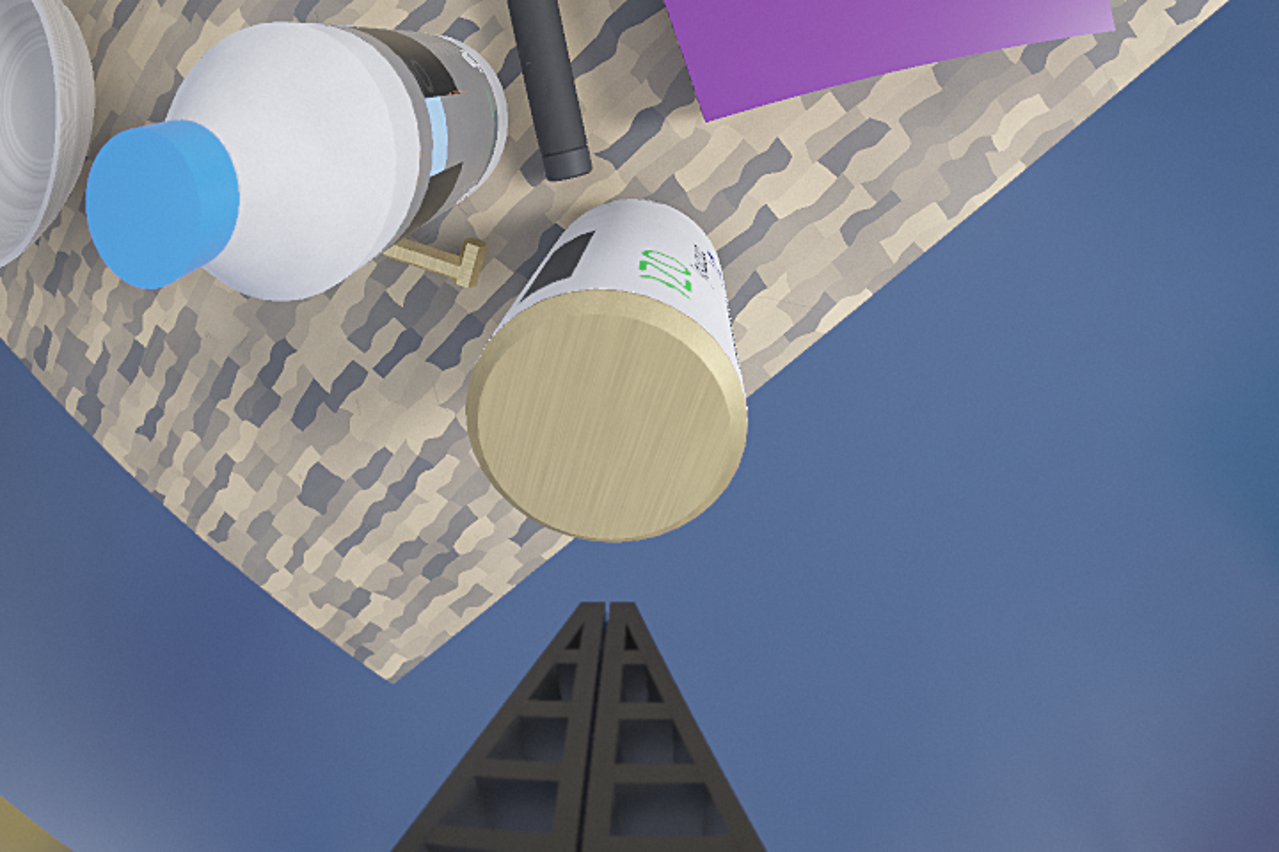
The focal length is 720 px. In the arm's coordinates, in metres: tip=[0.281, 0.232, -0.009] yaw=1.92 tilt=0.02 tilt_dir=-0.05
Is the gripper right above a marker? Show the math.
Marker: pixel (551, 87)
Where the gripper would land: (634, 418)
Offset right in the picture: about -0.033 m
Offset up in the picture: about 0.070 m
Picture right, in the arm's axes = (cos(yaw), sin(yaw)) = (cos(1.92), sin(1.92)) = (-0.342, 0.940)
Picture up, in the arm's axes = (-sin(yaw), cos(yaw)) = (-0.940, -0.342)
Move = offset right * picture right + offset up * picture up = -0.033 * (-0.342, 0.940) + 0.070 * (-0.940, -0.342) = (-0.055, -0.055) m
Target = tip + move = (0.281, 0.232) + (-0.055, -0.055) = (0.226, 0.177) m
Length of the move = sqrt((-0.055)^2 + (-0.055)^2) = 0.078 m
Lined up (within 0.02 m)? 0.078 >= 0.02, so no
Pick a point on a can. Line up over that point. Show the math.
Can: pixel (613, 380)
Where the gripper would land: (634, 418)
Offset right in the picture: about -0.004 m
Offset up in the picture: about 0.009 m
Picture right, in the arm's axes = (cos(yaw), sin(yaw)) = (cos(1.92), sin(1.92)) = (-0.342, 0.940)
Picture up, in the arm's axes = (-sin(yaw), cos(yaw)) = (-0.940, -0.342)
Move = offset right * picture right + offset up * picture up = -0.004 * (-0.342, 0.940) + 0.009 * (-0.940, -0.342) = (-0.007, -0.007) m
Target = tip + move = (0.281, 0.232) + (-0.007, -0.007) = (0.274, 0.225) m
Length of the move = sqrt((-0.007)^2 + (-0.007)^2) = 0.010 m
Lined up to begin with (within 0.02 m)? 0.010 < 0.02, so yes
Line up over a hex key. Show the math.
Hex key: pixel (443, 260)
Where the gripper would land: (634, 418)
Offset right in the picture: about -0.080 m
Offset up in the picture: about 0.009 m
Picture right, in the arm's axes = (cos(yaw), sin(yaw)) = (cos(1.92), sin(1.92)) = (-0.342, 0.940)
Picture up, in the arm's axes = (-sin(yaw), cos(yaw)) = (-0.940, -0.342)
Move = offset right * picture right + offset up * picture up = -0.080 * (-0.342, 0.940) + 0.009 * (-0.940, -0.342) = (0.019, -0.078) m
Target = tip + move = (0.281, 0.232) + (0.019, -0.078) = (0.300, 0.154) m
Length of the move = sqrt(0.019^2 + (-0.078)^2) = 0.080 m
Lined up to begin with (within 0.02 m)? 0.080 >= 0.02, so no
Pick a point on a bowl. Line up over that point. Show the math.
Bowl: pixel (9, 123)
Where the gripper would land: (634, 418)
Offset right in the picture: about -0.314 m
Offset up in the picture: about 0.103 m
Picture right, in the arm's axes = (cos(yaw), sin(yaw)) = (cos(1.92), sin(1.92)) = (-0.342, 0.940)
Picture up, in the arm's axes = (-sin(yaw), cos(yaw)) = (-0.940, -0.342)
Move = offset right * picture right + offset up * picture up = -0.314 * (-0.342, 0.940) + 0.103 * (-0.940, -0.342) = (0.011, -0.330) m
Target = tip + move = (0.281, 0.232) + (0.011, -0.330) = (0.292, -0.098) m
Length of the move = sqrt(0.011^2 + (-0.330)^2) = 0.330 m
Lined up to begin with (within 0.02 m)? 0.330 >= 0.02, so no
